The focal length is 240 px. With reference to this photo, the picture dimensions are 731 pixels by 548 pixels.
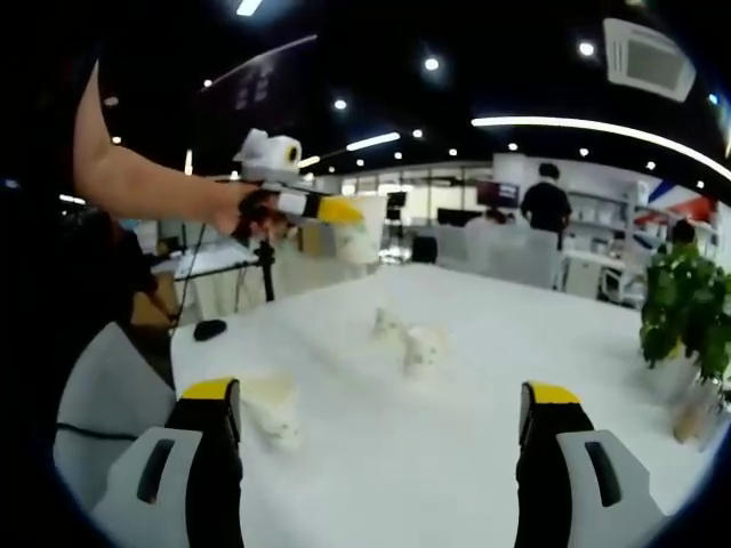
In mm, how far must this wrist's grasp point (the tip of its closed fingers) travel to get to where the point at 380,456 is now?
198

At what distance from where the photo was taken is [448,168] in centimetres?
527.2

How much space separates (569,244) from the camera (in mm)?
3535

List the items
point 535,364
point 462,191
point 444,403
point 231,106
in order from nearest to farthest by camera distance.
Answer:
point 444,403 → point 535,364 → point 231,106 → point 462,191

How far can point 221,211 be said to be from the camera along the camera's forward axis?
275 mm

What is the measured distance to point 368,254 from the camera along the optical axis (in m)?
0.287

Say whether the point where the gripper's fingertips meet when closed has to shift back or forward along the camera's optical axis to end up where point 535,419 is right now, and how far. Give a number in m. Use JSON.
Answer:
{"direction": "back", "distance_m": 0.061}

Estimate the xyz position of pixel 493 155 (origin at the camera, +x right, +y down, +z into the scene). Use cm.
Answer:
(254.1, -266.2, 435.9)

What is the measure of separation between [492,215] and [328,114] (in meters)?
3.066

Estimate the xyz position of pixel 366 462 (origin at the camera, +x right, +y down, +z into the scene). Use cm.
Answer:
(-1.4, 22.2, 22.7)

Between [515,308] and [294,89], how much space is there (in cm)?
95.2

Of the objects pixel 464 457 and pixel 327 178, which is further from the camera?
pixel 327 178

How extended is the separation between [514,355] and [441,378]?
0.188m

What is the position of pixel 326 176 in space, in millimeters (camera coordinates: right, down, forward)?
(-1303, -2573, 5672)

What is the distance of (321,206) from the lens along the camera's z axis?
255 millimetres

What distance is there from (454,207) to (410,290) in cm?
516.6

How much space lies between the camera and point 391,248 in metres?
5.718

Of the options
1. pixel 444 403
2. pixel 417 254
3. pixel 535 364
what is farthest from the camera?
pixel 417 254

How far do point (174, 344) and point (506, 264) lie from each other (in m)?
1.296

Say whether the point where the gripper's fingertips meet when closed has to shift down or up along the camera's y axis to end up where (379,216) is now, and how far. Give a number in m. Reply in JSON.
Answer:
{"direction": "up", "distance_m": 0.127}

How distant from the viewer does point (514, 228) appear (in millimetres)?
1012

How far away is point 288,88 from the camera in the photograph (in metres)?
0.501

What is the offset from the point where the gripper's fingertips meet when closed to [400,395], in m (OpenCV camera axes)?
(0.025, 0.133, 0.225)

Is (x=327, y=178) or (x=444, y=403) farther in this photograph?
(x=327, y=178)

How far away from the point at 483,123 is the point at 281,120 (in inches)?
136.77

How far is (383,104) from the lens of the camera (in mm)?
3027
